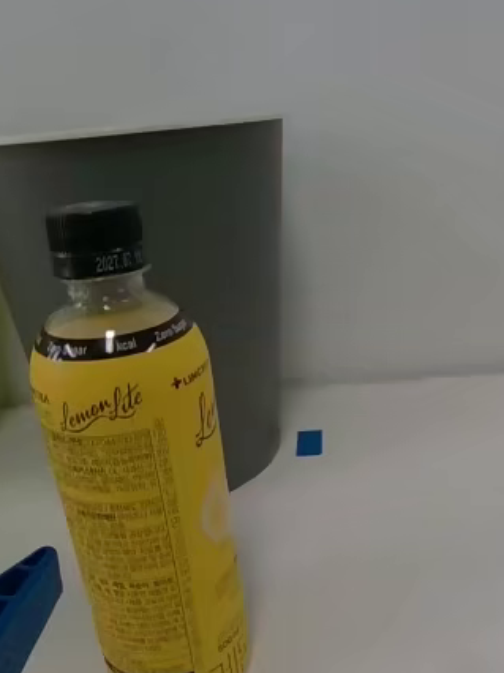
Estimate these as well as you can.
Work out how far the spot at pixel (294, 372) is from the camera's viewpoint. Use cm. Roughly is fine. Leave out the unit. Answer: 57
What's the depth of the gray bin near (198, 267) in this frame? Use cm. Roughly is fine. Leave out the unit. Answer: 35
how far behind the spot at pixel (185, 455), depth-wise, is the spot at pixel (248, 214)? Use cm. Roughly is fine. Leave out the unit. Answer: 15
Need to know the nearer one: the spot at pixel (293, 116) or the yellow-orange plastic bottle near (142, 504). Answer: yellow-orange plastic bottle near (142, 504)
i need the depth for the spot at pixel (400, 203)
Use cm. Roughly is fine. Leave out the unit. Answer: 51
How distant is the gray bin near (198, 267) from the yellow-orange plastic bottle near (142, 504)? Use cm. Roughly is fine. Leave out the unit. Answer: 17
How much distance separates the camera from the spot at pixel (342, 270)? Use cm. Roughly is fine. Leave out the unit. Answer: 53
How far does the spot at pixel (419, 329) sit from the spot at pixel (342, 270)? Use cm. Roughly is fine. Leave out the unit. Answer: 9
